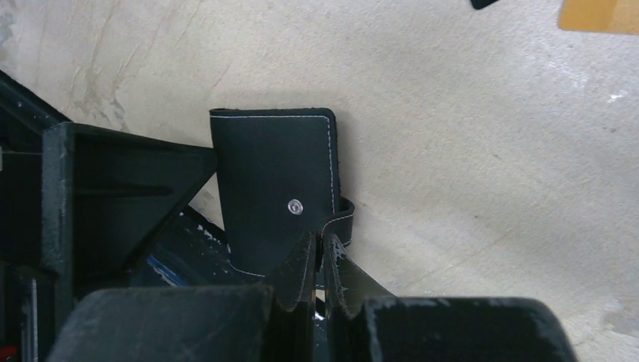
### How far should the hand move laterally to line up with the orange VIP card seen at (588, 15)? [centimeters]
9.8 right

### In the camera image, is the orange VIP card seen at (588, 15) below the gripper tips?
no

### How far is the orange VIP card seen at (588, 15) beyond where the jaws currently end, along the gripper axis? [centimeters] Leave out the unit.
4.3

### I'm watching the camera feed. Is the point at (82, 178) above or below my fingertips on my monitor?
above

